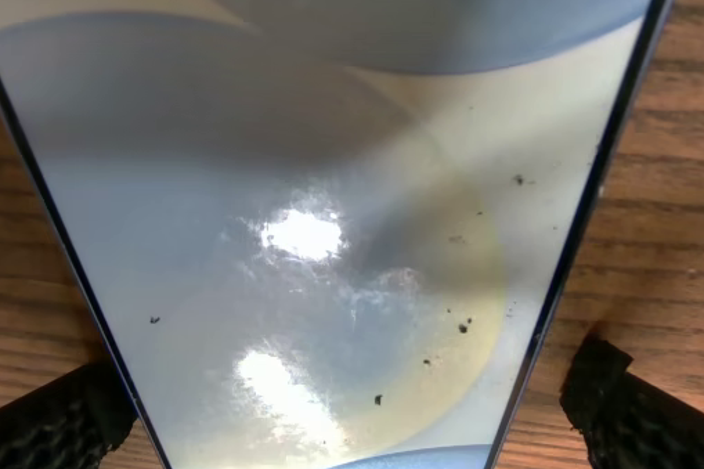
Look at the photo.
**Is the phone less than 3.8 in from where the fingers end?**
Yes.

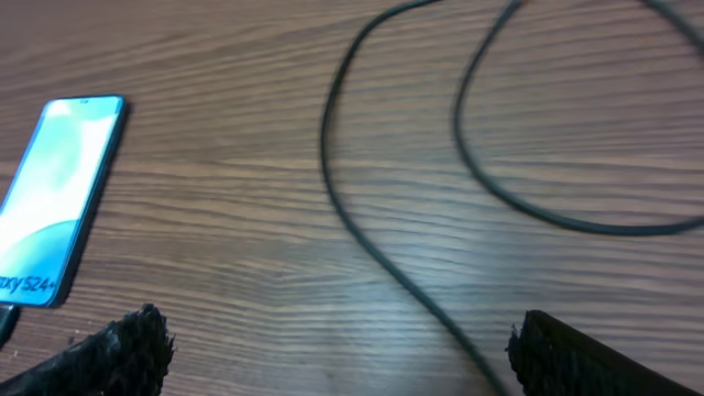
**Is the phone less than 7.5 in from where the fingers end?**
No.

